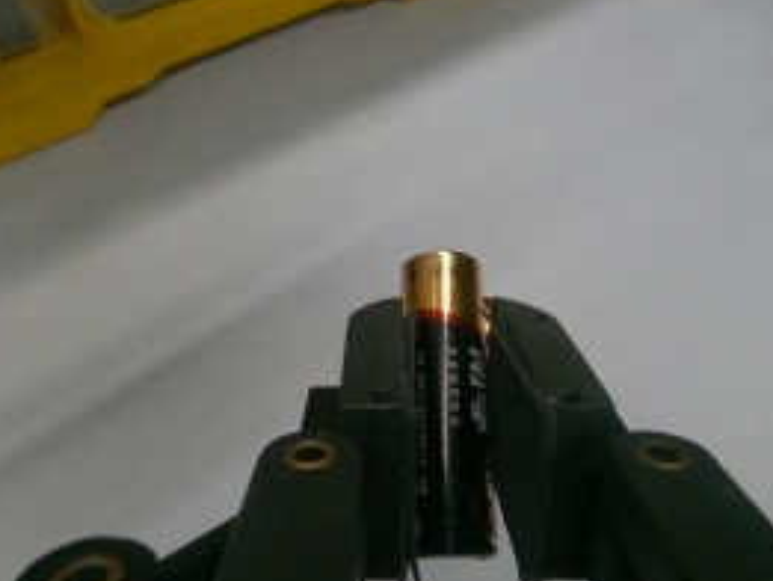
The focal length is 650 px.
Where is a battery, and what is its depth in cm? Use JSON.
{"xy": [442, 289], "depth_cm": 9.4}
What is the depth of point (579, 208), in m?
0.221
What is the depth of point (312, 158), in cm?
22.2
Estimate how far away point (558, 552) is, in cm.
7.8
